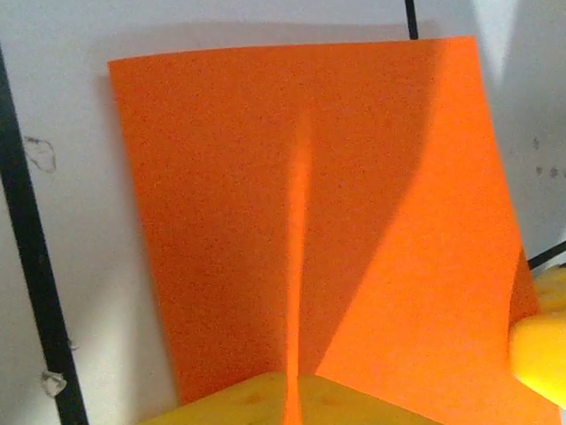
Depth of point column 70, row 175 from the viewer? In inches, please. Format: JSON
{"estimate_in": 2.9}
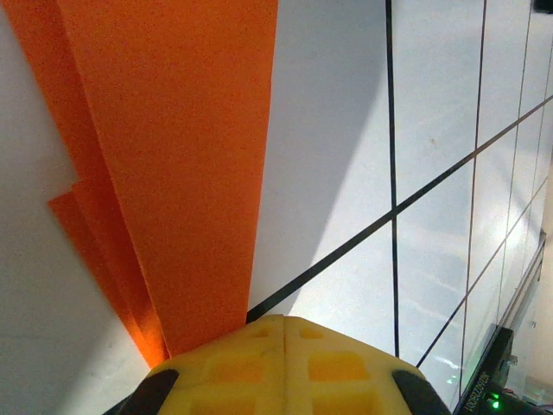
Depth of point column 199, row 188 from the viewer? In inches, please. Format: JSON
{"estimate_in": 2.8}
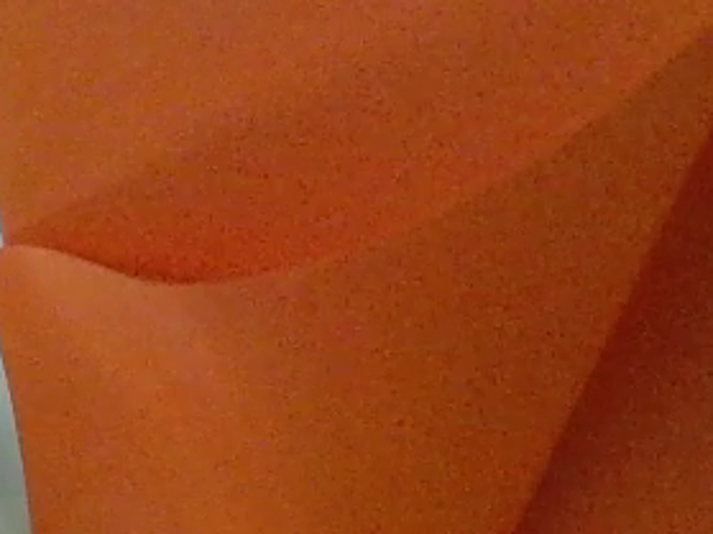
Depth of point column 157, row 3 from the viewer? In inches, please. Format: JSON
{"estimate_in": 3.5}
